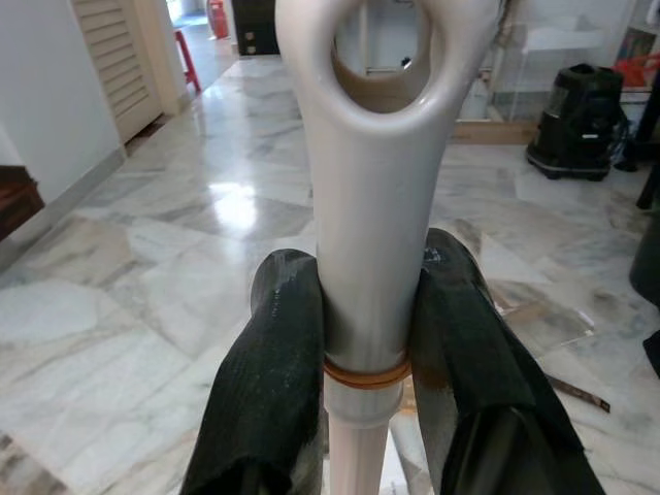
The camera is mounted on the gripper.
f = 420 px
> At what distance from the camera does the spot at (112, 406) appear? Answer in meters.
0.982 metres
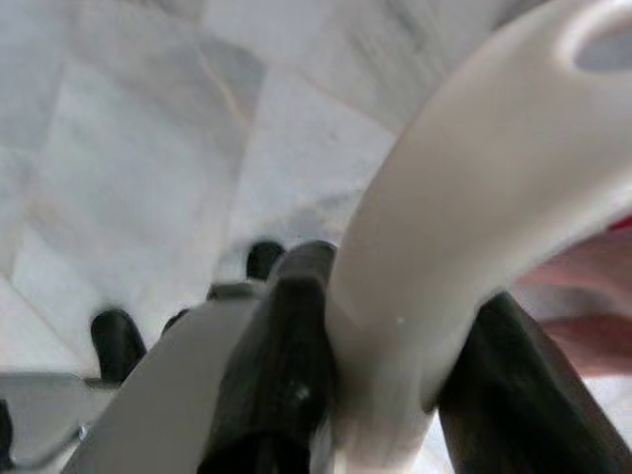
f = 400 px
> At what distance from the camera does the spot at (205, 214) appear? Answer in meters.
0.630 metres
